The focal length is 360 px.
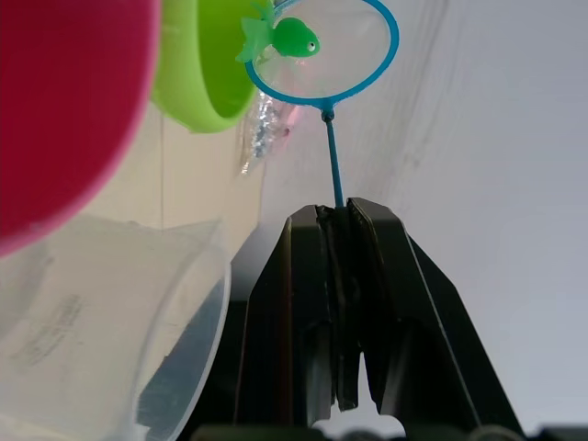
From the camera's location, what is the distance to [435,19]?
0.60 meters

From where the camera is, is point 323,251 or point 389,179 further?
point 389,179

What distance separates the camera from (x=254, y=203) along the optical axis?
2.322 feet

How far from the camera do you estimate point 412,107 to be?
66.1 cm

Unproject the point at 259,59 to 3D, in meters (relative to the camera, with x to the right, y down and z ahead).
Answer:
(-0.016, -0.074, 0.168)

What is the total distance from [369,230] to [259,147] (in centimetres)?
52.8

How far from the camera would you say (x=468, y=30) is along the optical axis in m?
0.60

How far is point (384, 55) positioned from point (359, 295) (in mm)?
143

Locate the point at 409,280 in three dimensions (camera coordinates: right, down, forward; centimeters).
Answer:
(2.0, 1.1, 6.2)

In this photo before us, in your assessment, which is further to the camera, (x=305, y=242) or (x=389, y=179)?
(x=389, y=179)

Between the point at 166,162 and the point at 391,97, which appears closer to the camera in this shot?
the point at 166,162

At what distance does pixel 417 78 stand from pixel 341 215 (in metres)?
0.65

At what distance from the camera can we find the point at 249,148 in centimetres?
53.3

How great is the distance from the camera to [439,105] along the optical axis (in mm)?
649

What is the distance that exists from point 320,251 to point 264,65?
0.13m

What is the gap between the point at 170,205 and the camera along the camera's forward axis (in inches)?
14.55

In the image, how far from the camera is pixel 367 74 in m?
0.17
